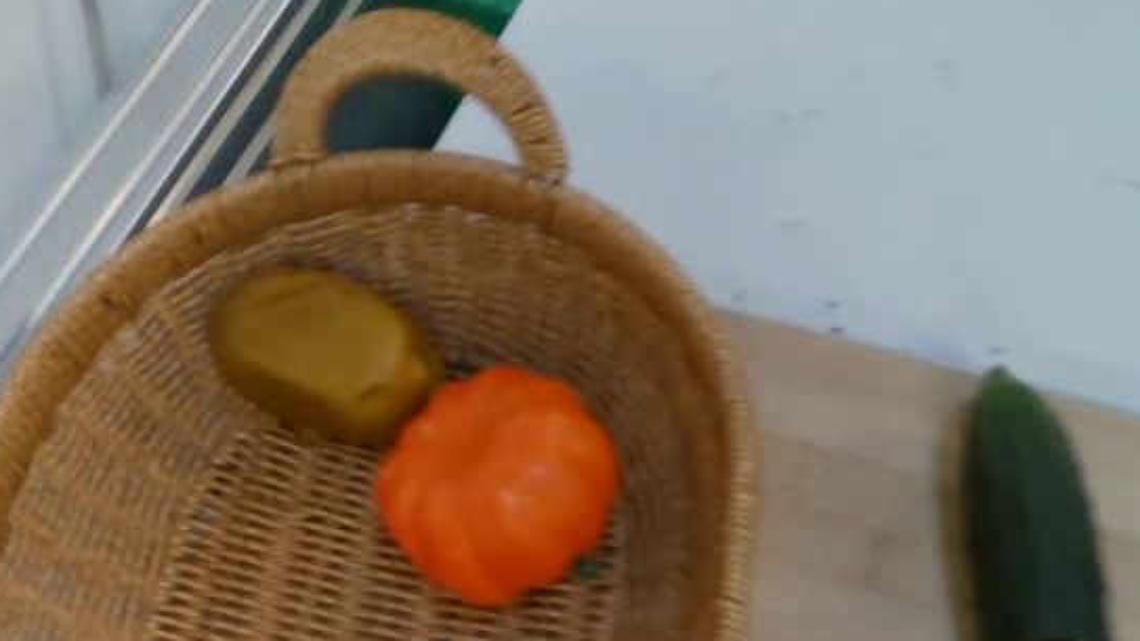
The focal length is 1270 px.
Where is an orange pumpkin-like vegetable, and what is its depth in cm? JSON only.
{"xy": [498, 484], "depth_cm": 39.9}
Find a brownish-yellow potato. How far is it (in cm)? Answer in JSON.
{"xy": [322, 352], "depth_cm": 43.9}
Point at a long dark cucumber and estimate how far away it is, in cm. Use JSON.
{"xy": [1038, 568], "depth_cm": 39.5}
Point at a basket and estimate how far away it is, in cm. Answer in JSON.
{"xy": [727, 484], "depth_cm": 38.5}
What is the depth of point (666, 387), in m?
0.445
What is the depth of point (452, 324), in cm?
49.6
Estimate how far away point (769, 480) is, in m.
0.462
